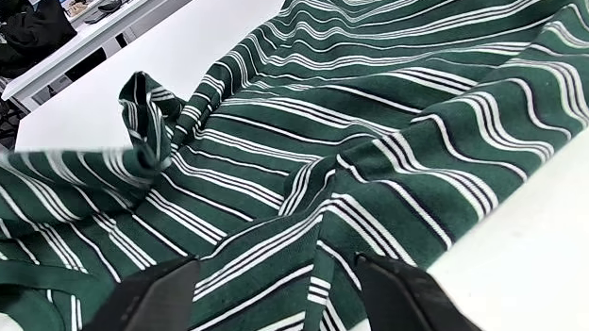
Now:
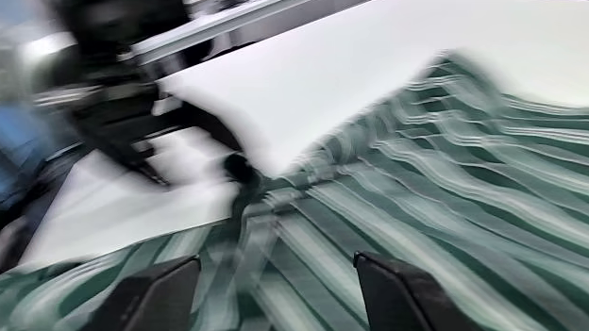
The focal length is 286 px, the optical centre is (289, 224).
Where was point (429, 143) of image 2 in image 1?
[312, 42]
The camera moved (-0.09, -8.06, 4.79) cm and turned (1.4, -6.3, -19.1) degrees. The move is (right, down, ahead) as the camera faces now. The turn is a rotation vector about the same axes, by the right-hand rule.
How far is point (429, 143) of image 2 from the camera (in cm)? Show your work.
Match in image 1: (312, 42)
Lens distortion: small
Without the rotation = (312, 42) rotated by (-1.4, 6.3, 19.1) degrees = (401, 70)
Shift in y = 70 - 143 = -73 px
Pixels from centre = 70 - 224 = -154 px
Depth = (focal length × move down - pixels from centre × move ahead) / shift = (286 × (-8.06) - (-154) × 4.79) / (-73) = (-2305.16 - (-737.66)) / (-73) = -1567.5 / (-73) = 21.5 cm
